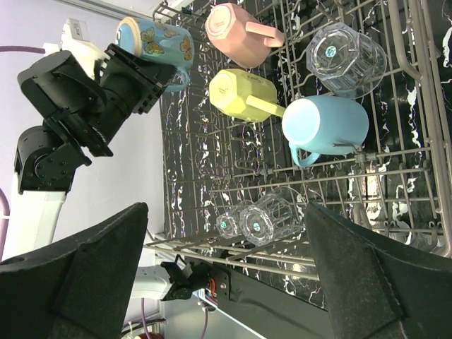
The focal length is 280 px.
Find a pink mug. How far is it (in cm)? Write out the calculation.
Position in the image: (245, 40)
Edge pixels: (208, 17), (268, 53)
Size in the image = √((268 - 208)² + (53 - 17)²) = 70 px
Actual size ≈ 12.4 cm
Distance = focal length · actual size / size in the image = 280 · 12.4 / 70 = 49.6 cm
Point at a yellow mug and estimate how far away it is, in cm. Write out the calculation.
Position in the image: (244, 95)
Edge pixels: (239, 118), (255, 75)
Size in the image = √((255 - 239)² + (118 - 75)²) = 46 px
Actual size ≈ 7.6 cm
Distance = focal length · actual size / size in the image = 280 · 7.6 / 46 = 46.3 cm
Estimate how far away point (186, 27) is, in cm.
78.5
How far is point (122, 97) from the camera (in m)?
0.39
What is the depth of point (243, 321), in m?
0.66
